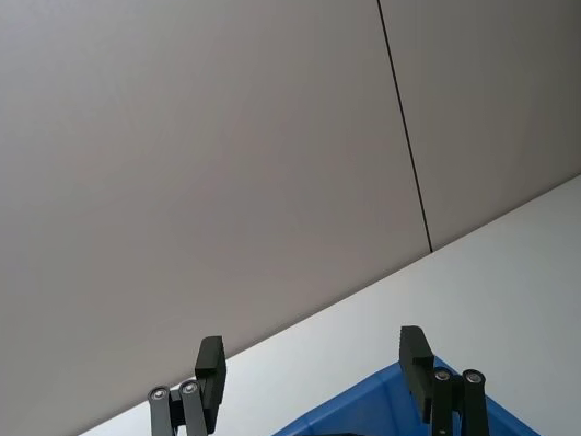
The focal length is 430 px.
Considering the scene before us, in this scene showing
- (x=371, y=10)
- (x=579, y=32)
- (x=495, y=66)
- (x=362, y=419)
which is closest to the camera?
(x=362, y=419)

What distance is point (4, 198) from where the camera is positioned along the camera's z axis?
17.38 inches

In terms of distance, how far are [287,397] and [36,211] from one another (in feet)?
1.105

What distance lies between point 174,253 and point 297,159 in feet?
0.643

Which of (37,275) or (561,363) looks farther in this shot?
(37,275)

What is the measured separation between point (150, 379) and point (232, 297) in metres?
0.142

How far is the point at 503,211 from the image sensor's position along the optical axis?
2.412 feet

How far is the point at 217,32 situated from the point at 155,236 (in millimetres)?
250

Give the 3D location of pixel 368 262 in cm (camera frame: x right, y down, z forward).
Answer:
(11.5, 6.5, 64.6)

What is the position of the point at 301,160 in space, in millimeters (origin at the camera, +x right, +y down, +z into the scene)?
(14, -76, 569)

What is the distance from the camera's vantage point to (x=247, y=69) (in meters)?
0.517

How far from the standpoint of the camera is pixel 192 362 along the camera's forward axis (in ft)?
1.845

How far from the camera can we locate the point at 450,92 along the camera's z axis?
64.1cm

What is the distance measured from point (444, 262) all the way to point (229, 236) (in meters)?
0.323

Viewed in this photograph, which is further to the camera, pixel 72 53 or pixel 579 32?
pixel 579 32

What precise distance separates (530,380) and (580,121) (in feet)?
1.826

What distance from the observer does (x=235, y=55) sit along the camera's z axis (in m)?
0.509

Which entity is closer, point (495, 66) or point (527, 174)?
point (495, 66)

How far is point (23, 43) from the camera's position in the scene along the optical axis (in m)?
0.422

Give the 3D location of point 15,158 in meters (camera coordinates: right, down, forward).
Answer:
(-0.284, -0.062, 0.439)

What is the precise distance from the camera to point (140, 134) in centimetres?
48.4

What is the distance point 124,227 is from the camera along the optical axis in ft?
1.625

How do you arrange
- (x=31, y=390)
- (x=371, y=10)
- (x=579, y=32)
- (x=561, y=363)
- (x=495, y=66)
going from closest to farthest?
(x=561, y=363) < (x=31, y=390) < (x=371, y=10) < (x=495, y=66) < (x=579, y=32)
